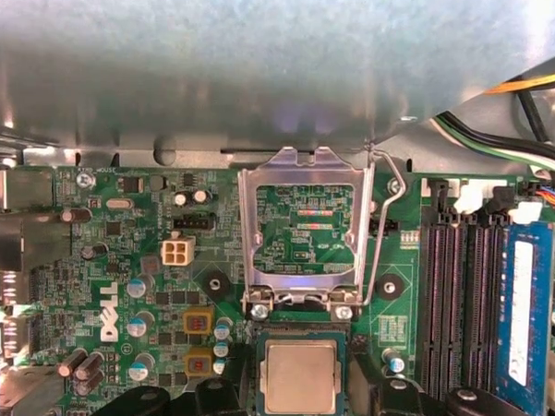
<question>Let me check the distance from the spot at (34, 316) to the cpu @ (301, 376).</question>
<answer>118 millimeters</answer>
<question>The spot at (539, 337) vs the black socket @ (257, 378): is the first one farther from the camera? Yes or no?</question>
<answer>no</answer>
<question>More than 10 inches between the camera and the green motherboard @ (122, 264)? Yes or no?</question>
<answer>no</answer>
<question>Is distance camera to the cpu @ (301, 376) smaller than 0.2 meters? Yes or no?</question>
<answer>yes</answer>
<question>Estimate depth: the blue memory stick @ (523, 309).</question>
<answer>135 millimeters</answer>
